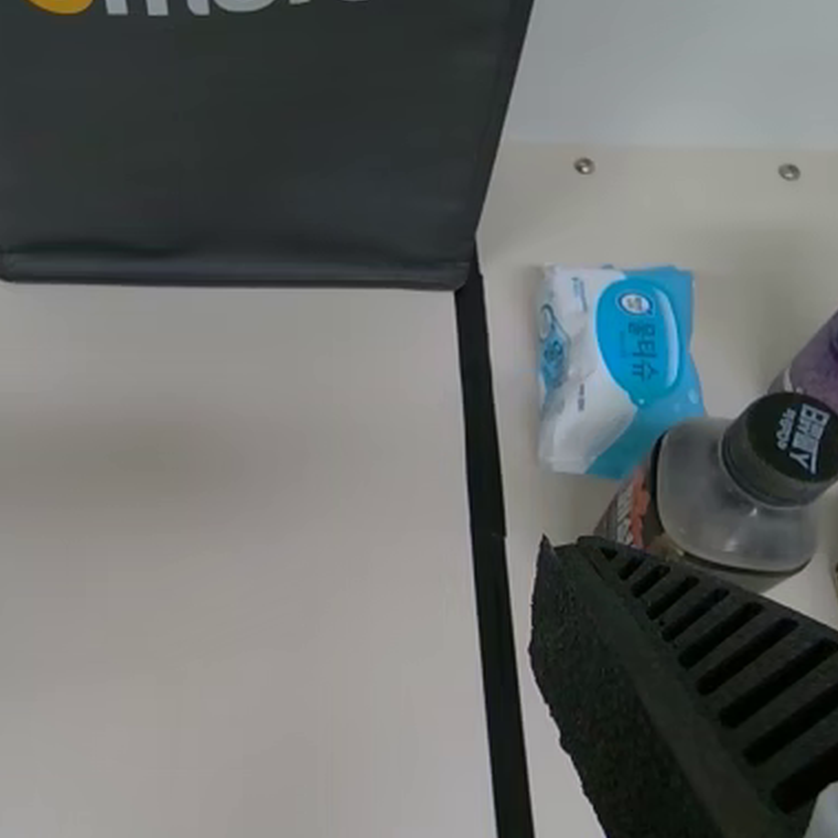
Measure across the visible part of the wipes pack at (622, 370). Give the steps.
Actual span ≈ 8.7 cm
Edges: (537, 372), (696, 369)
Span in the image = √((696 − 537)² + (372 − 369)²) = 159 px
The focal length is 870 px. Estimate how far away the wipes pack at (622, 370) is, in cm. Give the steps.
Depth = focal length × actual span ÷ span in the image = 870 × 8.7 ÷ 159 = 47.6 cm
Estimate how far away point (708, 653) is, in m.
0.09
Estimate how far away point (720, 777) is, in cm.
7.2
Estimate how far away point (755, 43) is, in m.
0.54
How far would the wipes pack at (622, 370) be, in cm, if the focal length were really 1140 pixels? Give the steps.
Depth = focal length × actual span ÷ span in the image = 1140 × 8.7 ÷ 159 = 62.4 cm
